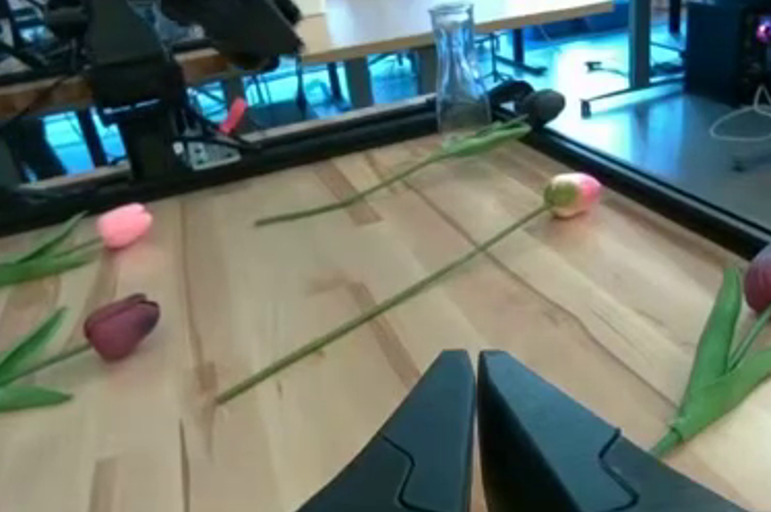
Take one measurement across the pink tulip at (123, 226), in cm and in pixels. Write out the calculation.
True span ≈ 4.6 cm
Edge pixels: (100, 236), (151, 215)
Apparent span = √((151 − 100)² + (236 − 215)²) = 55 px
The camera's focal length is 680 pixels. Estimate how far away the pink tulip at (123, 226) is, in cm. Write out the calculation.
Distance = focal length × true span / apparent span = 680 × 4.6 / 55 = 56.9 cm
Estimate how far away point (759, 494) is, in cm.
26.9
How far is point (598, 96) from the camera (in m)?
3.667
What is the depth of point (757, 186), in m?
2.511
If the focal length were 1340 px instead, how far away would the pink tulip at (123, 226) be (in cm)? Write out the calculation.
Distance = focal length × true span / apparent span = 1340 × 4.6 / 55 = 112.1 cm
